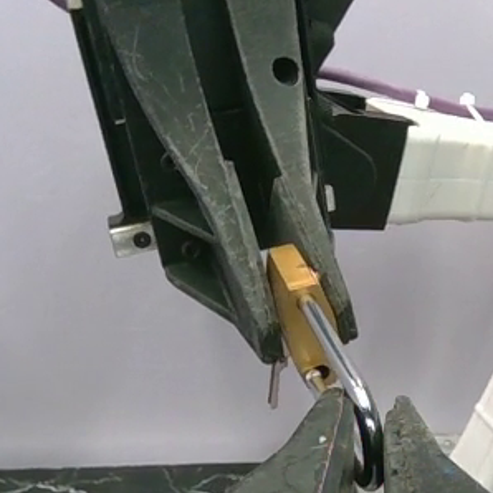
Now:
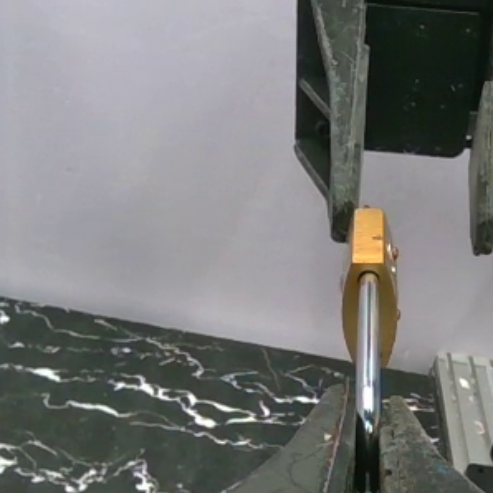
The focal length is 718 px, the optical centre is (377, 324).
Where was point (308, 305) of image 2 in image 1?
[207, 412]
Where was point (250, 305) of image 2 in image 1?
[143, 426]
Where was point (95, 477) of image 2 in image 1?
out of view
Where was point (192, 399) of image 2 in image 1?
out of view
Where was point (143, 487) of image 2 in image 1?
out of view
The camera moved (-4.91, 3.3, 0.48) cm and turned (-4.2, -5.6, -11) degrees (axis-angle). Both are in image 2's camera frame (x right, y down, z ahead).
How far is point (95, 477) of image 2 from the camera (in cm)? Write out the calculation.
In image 1: out of view, so can't triangulate
Depth by eye: about 61.4 cm
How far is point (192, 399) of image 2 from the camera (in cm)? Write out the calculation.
In image 1: out of view, so can't triangulate
Depth by eye: about 72.1 cm
